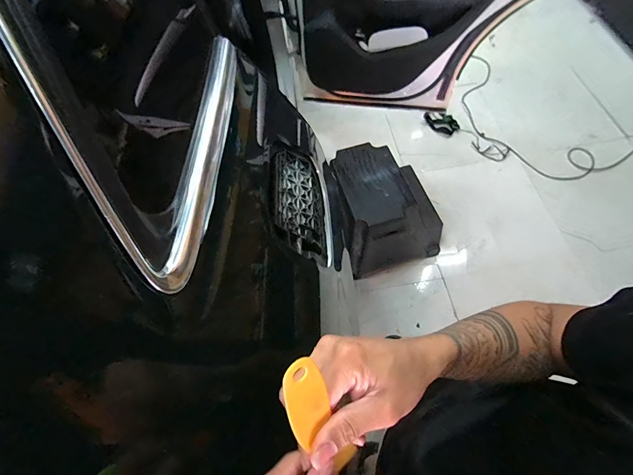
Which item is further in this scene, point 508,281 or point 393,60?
point 508,281

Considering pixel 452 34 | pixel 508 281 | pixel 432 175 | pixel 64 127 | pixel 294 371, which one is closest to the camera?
pixel 294 371

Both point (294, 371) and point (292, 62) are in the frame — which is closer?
point (294, 371)

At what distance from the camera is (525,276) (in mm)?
1529

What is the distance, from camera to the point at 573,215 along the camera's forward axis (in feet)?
5.423

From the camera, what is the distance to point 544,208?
1.680 metres

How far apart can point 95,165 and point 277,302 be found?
0.262 m

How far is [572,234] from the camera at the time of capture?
5.260 ft

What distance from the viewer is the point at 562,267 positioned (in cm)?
152.4

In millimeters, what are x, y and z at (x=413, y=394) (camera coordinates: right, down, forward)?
(67, 109, 229)

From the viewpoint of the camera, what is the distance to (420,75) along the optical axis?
4.458ft

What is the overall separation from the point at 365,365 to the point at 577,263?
1.787 metres

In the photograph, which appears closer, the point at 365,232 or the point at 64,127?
the point at 64,127

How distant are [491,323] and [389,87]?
1336 mm

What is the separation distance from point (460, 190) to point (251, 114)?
1509 millimetres

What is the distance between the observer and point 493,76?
6.927 feet

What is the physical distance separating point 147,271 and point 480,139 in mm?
2015

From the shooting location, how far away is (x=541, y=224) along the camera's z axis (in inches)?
64.22

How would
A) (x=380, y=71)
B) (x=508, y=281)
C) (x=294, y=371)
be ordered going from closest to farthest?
1. (x=294, y=371)
2. (x=380, y=71)
3. (x=508, y=281)

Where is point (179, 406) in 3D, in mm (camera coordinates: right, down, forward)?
(-143, 176, 344)

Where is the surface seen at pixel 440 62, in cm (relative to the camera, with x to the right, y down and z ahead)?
(49.0, -69.1, 130.2)

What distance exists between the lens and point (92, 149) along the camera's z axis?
24.9 cm

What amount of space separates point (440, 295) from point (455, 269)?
14.6 cm
